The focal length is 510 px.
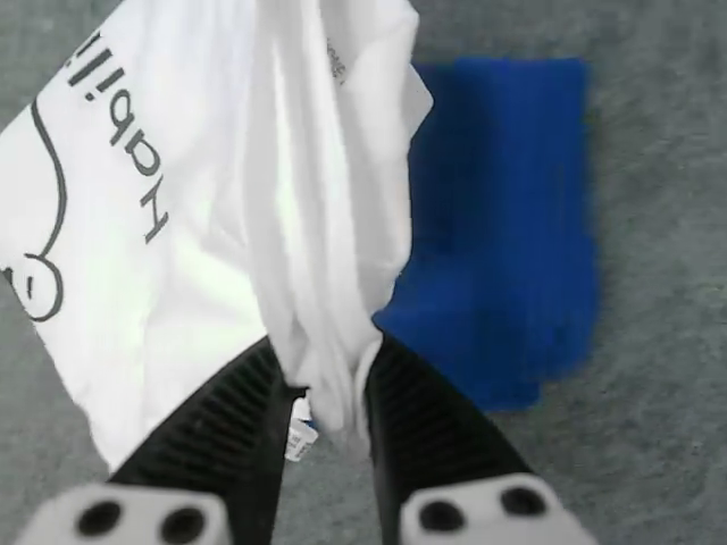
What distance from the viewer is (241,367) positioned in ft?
0.358

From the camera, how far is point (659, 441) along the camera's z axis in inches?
9.42

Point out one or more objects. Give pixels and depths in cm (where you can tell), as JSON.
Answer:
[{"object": "white shirt", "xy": [172, 226]}, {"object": "folded blue shirt", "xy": [511, 226], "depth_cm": 21.4}]

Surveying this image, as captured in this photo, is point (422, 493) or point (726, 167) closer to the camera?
point (422, 493)

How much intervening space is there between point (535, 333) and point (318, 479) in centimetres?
11.5

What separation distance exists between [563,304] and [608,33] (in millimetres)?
113

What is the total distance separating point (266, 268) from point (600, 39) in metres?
0.182

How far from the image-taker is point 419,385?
0.107m

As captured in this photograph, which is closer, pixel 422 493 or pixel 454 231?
pixel 422 493

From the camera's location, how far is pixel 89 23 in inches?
7.95

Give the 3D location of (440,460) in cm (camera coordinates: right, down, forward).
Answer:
(1.4, 3.3, 8.8)

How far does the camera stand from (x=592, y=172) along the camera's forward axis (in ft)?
0.721

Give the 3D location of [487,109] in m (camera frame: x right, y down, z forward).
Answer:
(0.052, -0.063, 0.205)

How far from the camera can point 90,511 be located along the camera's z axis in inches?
2.90

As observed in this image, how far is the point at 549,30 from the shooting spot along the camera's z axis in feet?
0.689

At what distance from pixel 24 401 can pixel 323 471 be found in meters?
0.131

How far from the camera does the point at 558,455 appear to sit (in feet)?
0.778
